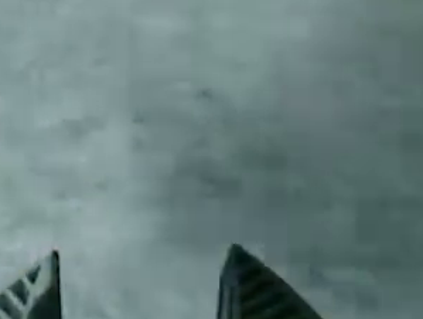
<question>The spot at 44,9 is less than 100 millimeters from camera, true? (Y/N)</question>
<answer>N</answer>
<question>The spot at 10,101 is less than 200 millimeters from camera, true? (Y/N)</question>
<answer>Y</answer>
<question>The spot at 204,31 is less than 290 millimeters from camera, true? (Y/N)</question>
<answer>Y</answer>
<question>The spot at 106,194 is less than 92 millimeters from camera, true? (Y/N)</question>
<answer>N</answer>
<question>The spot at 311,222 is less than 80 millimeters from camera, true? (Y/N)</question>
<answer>N</answer>
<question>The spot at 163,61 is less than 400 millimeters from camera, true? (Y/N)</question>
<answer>Y</answer>
